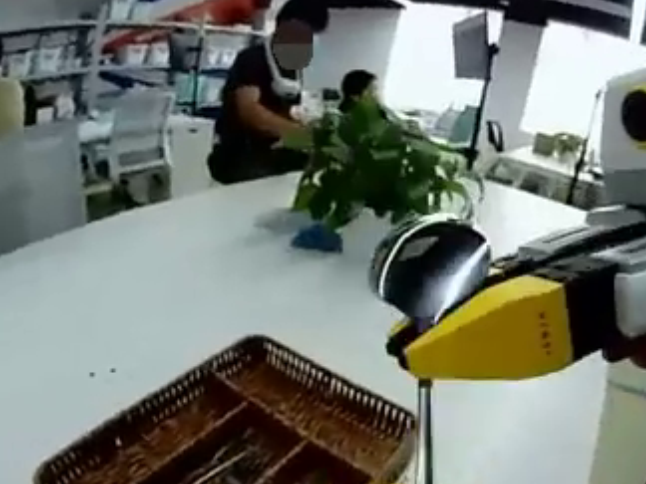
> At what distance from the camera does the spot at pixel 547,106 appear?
4.623 meters
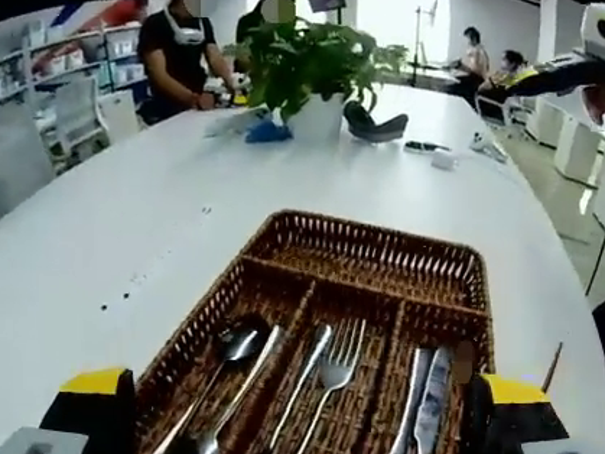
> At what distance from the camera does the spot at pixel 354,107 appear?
0.723 meters
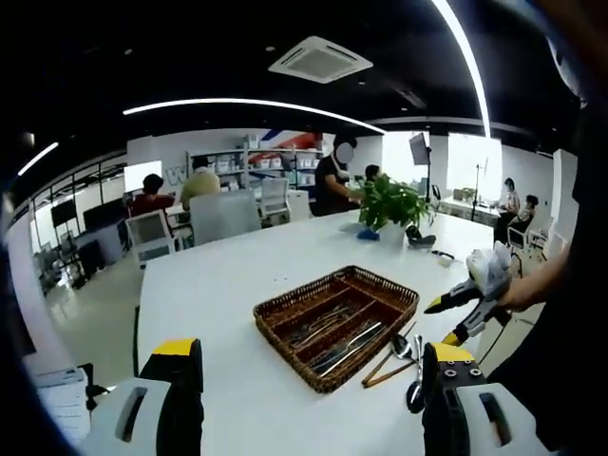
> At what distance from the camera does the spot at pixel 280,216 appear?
3.254 meters
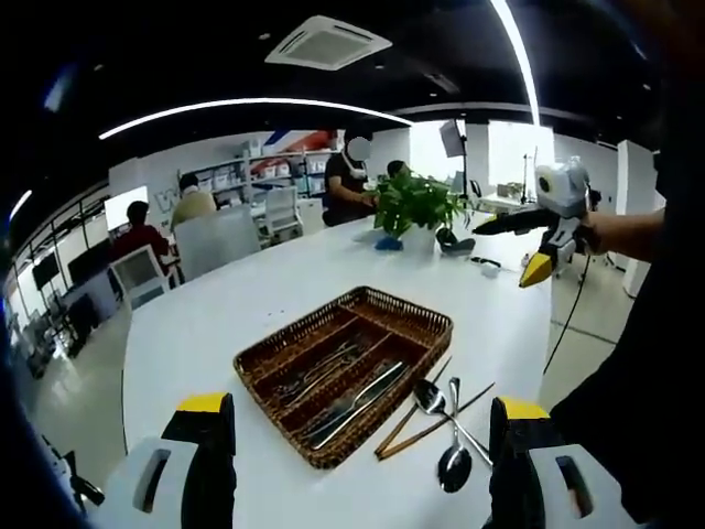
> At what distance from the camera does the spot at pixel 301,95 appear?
3.190 meters
